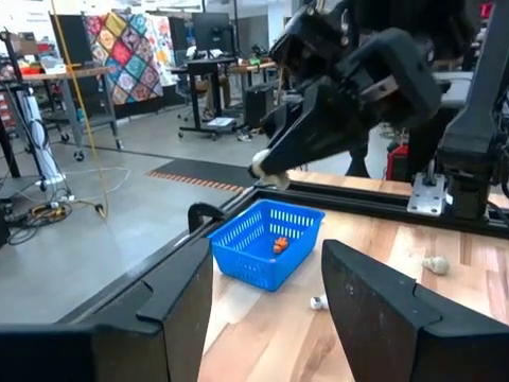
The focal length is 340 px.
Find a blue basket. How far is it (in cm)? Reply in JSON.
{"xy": [273, 219], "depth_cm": 56.8}
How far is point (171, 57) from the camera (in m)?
5.780
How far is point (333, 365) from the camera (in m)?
0.337
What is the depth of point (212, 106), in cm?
477.5
